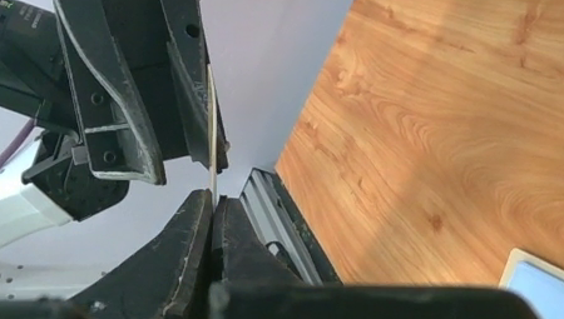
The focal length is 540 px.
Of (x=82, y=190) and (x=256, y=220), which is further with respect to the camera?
(x=256, y=220)

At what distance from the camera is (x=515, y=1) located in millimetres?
447

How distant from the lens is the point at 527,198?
1.252 ft

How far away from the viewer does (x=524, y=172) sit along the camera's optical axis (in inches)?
15.34

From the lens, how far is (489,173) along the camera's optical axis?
419 millimetres

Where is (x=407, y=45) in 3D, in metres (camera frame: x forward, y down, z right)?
(0.570, -0.120, 0.130)

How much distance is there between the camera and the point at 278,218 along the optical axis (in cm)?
72.4

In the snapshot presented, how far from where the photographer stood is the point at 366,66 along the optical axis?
635 millimetres

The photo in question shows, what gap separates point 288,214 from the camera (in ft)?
2.305

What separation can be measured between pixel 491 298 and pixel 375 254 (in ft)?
1.606

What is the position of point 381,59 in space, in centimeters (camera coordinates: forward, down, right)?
(60.9, -11.3, 11.0)

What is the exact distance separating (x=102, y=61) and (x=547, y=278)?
288 millimetres

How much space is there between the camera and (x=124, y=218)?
0.825 metres

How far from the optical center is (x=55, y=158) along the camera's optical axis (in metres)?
0.378

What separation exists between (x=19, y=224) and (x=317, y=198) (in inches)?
13.45

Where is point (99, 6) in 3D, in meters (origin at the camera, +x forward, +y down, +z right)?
(0.248, -0.073, -0.087)

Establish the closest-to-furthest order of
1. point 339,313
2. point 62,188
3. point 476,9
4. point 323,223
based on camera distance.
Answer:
point 339,313
point 62,188
point 476,9
point 323,223

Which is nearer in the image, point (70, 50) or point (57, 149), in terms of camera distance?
point (70, 50)

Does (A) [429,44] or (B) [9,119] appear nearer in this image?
(A) [429,44]

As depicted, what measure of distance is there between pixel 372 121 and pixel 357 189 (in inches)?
2.99

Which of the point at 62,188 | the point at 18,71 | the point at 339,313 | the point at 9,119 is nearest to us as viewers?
the point at 339,313

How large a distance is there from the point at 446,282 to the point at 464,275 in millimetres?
18

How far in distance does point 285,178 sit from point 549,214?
0.419 meters
